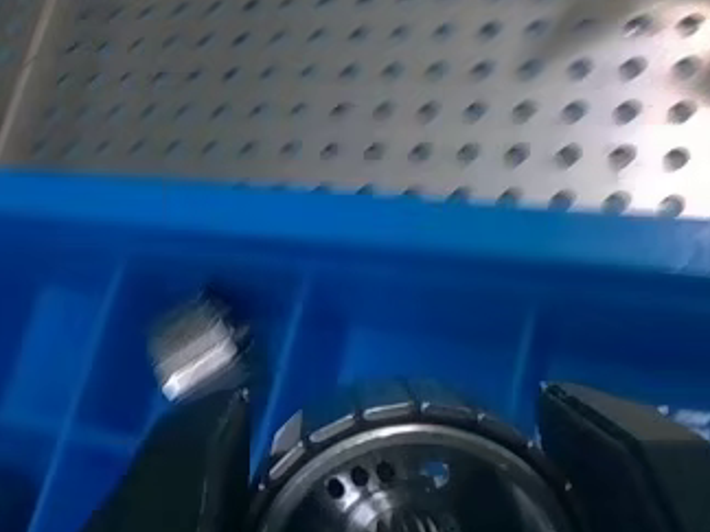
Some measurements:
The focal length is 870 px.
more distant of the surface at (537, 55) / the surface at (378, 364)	The surface at (537, 55).
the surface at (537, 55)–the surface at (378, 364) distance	0.114 m.
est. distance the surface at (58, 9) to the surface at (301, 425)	0.305 m.
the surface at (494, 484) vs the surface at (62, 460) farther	The surface at (62, 460).
